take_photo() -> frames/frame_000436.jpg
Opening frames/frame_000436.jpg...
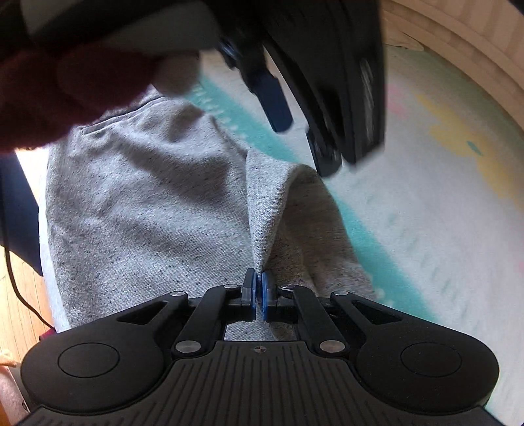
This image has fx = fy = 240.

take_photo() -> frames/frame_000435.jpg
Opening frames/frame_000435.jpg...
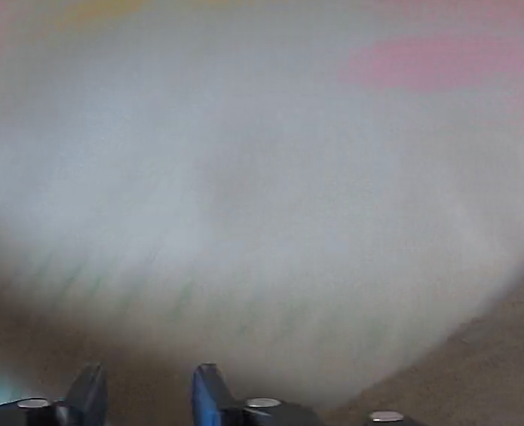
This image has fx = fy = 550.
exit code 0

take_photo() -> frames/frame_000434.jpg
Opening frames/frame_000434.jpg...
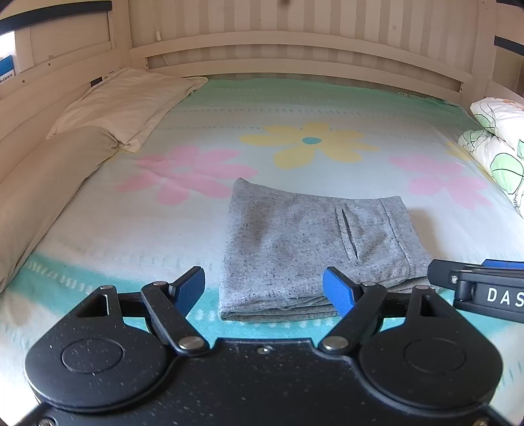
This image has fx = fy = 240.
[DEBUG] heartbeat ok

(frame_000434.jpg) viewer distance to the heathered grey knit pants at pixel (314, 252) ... 12 inches
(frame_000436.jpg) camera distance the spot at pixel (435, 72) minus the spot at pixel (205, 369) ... 16 inches
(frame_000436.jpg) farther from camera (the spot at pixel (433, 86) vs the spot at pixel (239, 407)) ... the spot at pixel (433, 86)
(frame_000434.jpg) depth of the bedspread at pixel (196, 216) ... 16 inches
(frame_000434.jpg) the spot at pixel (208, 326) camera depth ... 10 inches
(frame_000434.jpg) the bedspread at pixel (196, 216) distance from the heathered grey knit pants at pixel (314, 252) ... 8 inches
